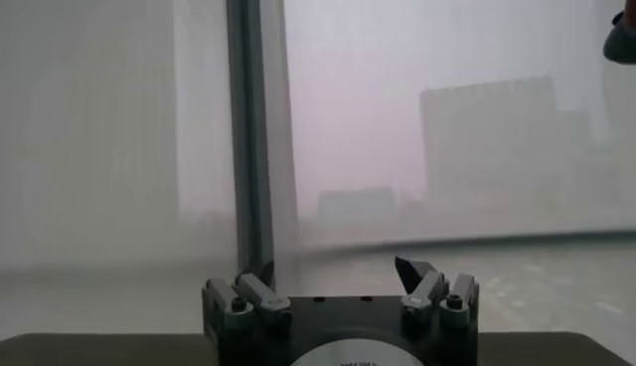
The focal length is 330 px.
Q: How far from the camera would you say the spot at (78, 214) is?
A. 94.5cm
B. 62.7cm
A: A
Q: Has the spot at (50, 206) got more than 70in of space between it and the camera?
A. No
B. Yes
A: A
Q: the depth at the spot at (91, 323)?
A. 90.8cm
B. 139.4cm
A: A
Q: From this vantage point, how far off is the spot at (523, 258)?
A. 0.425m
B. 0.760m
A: B
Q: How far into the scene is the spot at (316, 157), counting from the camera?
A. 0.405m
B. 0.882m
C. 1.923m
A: B
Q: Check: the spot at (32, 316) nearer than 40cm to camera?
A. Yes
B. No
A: B
